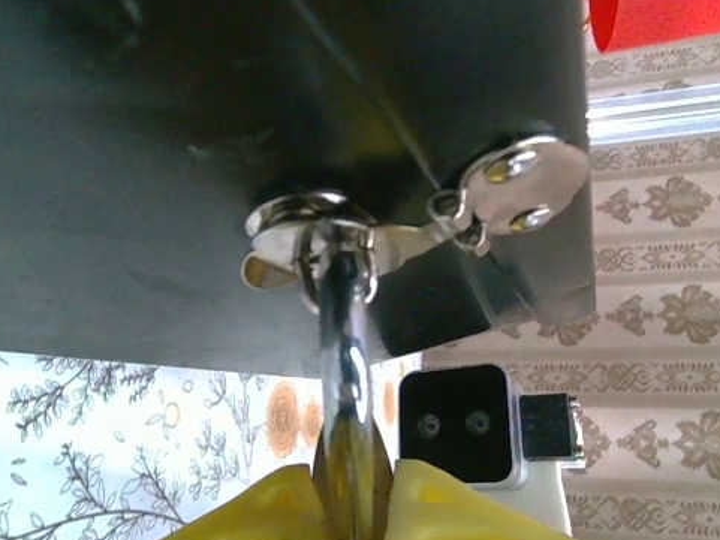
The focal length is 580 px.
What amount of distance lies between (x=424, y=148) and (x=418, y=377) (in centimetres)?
15.7

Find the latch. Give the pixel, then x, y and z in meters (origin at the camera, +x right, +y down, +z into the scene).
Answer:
[316,220], at (-0.006, -0.006, 0.077)

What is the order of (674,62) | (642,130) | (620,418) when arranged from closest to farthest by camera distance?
1. (620,418)
2. (674,62)
3. (642,130)

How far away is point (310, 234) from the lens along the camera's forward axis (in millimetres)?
78

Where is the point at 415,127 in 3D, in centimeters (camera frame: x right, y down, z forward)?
(0.6, -1.6, 6.7)

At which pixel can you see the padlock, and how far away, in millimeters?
(354,485), 71 millimeters

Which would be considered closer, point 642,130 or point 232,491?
point 232,491

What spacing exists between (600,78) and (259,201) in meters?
0.73

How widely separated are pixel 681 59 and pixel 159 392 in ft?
2.29

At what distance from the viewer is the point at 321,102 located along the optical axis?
6.2 cm

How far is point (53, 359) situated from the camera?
157 mm

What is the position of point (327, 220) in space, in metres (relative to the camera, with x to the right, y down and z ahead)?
(-0.004, -0.006, 0.076)

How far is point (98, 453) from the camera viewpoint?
17.0 cm

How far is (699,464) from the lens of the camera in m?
0.58

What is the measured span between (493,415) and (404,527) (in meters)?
0.14

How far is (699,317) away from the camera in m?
0.64

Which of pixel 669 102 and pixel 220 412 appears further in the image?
pixel 669 102

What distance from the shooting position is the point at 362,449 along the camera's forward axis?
72 millimetres

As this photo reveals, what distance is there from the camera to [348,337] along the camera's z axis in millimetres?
73
